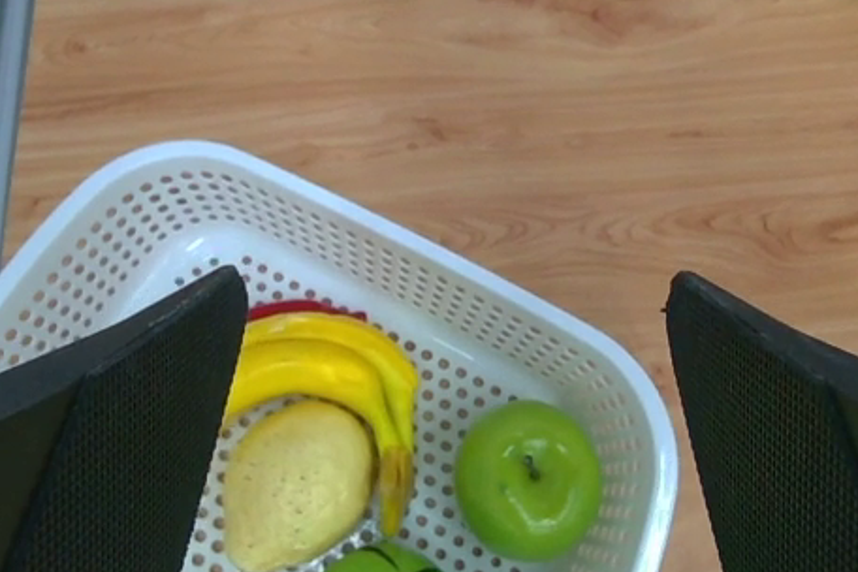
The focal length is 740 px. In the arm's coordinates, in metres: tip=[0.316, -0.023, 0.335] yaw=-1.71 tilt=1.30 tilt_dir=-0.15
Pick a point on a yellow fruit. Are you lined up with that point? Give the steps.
Yellow fruit: at (300, 473)
Going straight down, the gripper lands at: (445, 452)
Gap right in the picture ≈ -0.071 m
Gap up in the picture ≈ -0.017 m
Picture right, in the arm's axes = (cos(yaw), sin(yaw)) = (cos(-1.71), sin(-1.71)) = (-0.139, -0.990)
Picture up, in the arm's axes = (-sin(yaw), cos(yaw)) = (0.990, -0.139)
Move = gap right × picture right + gap up × picture up = -0.071 × (-0.139, -0.990) + (-0.017) × (0.990, -0.139) = (-0.007, 0.073) m
New position = tip + move = (0.316, -0.023) + (-0.007, 0.073) = (0.309, 0.050) m
Length of the move = √((-0.007)² + 0.073²) = 0.073 m
Lined up (within 0.02 m)? 0.073 ≥ 0.02, so no
